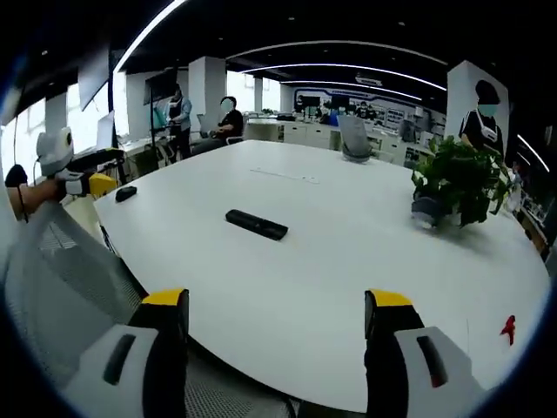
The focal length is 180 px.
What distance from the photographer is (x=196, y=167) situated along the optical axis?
2.590 feet

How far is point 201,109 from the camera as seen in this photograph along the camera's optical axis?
3.34 m

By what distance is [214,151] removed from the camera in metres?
1.07

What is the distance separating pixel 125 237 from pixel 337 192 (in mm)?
641

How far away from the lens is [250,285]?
274 mm

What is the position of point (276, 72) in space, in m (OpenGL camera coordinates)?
(-0.025, 4.434, -4.769)

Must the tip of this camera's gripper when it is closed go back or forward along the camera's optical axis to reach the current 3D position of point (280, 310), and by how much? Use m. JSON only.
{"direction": "forward", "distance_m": 0.107}

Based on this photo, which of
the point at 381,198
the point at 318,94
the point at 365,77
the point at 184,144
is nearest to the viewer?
the point at 381,198

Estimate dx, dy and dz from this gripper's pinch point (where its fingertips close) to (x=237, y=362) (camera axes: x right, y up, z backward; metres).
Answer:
(-0.060, -0.134, -0.034)

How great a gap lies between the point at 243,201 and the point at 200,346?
391 millimetres

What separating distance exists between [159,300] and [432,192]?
63.2cm

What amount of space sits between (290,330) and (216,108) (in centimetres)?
443.1

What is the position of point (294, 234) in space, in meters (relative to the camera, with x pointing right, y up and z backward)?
(0.037, -0.056, -0.388)

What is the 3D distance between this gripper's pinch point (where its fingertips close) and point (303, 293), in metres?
0.16

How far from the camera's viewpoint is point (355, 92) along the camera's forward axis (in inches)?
172.62

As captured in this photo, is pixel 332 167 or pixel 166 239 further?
pixel 332 167

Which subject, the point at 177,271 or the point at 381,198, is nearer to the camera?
the point at 177,271

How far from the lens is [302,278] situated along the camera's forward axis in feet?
0.94

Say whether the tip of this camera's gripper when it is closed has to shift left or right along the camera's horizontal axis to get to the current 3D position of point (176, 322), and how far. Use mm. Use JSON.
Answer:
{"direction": "left", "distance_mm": 62}

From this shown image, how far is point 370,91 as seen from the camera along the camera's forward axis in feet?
13.54

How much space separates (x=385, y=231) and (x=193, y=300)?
0.44 m

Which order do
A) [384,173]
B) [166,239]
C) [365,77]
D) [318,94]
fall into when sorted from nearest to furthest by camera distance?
1. [166,239]
2. [384,173]
3. [365,77]
4. [318,94]

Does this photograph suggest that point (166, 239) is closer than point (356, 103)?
Yes

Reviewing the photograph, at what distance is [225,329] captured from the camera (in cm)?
20.3

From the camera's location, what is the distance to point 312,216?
0.45m

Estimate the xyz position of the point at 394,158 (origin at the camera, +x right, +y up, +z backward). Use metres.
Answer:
(1.667, 0.718, -2.137)

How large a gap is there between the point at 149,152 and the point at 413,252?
2575mm
